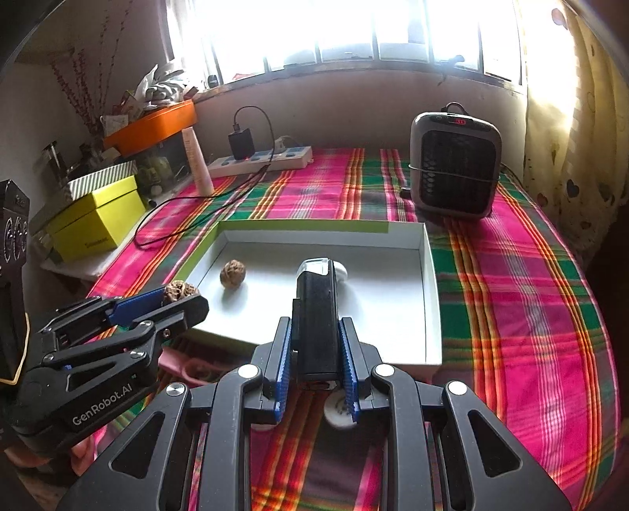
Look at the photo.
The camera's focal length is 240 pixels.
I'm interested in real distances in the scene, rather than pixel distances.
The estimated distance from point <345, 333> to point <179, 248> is 31 cm.
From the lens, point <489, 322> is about 17 cm away.
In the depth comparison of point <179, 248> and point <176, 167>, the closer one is point <179, 248>.
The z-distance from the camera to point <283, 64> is 46 cm.
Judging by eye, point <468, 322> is 17 cm from the camera.
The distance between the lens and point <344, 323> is 11 cm.
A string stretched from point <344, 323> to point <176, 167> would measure 64 cm.
